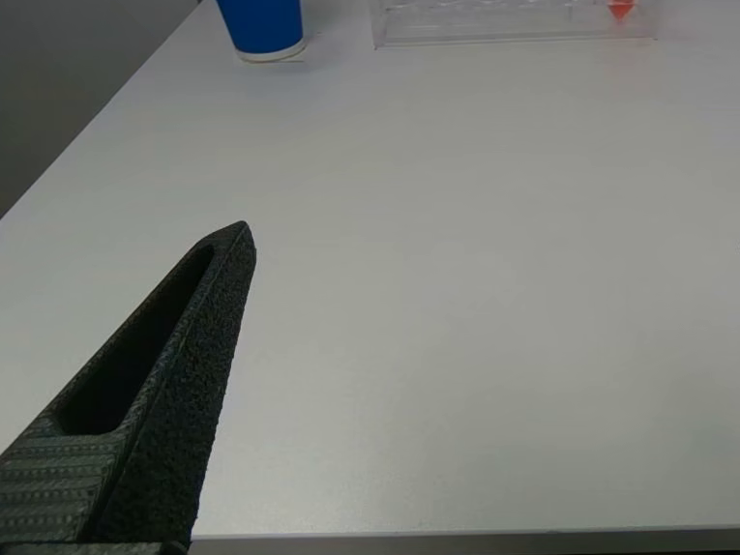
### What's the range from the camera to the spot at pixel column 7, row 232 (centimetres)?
Looks like 39.9 centimetres.

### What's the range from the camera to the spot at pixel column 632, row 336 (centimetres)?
Looks like 26.8 centimetres.

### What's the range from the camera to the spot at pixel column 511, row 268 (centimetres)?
Looks like 31.3 centimetres.

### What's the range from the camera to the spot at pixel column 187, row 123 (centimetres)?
Looks like 47.3 centimetres.

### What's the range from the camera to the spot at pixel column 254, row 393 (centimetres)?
Looks like 28.1 centimetres.

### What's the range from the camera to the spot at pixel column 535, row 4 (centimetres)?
Looks like 51.8 centimetres.

